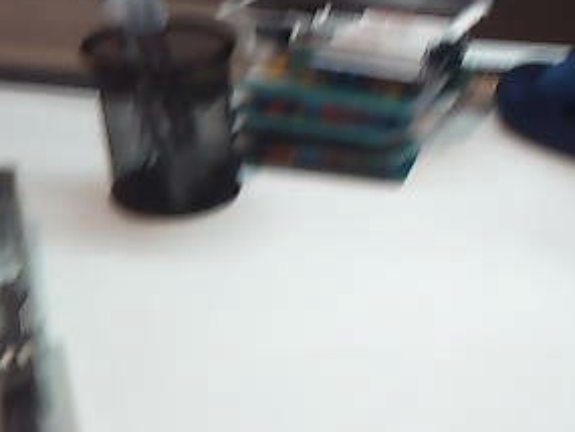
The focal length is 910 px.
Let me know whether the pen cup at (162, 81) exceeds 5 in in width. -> no
